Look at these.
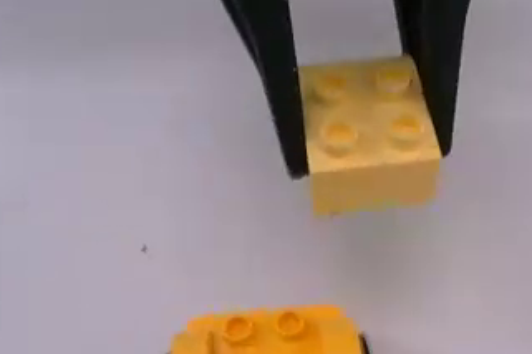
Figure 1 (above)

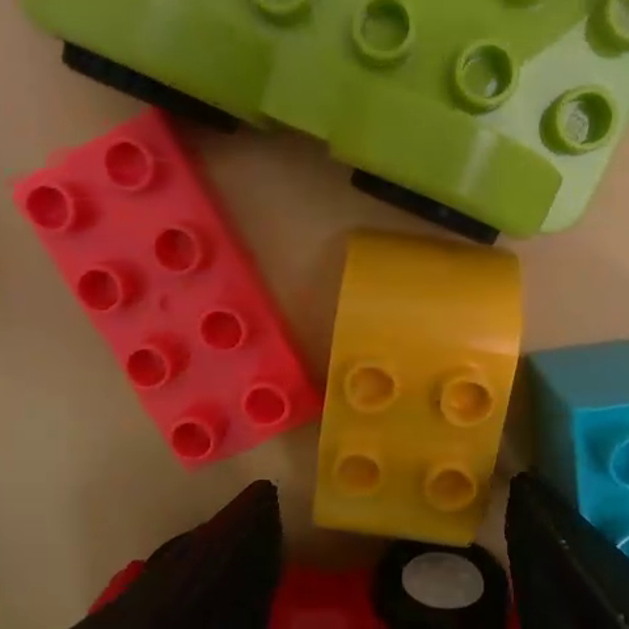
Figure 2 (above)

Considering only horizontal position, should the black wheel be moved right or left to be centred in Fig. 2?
Left.
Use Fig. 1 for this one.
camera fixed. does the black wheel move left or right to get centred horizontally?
Left.
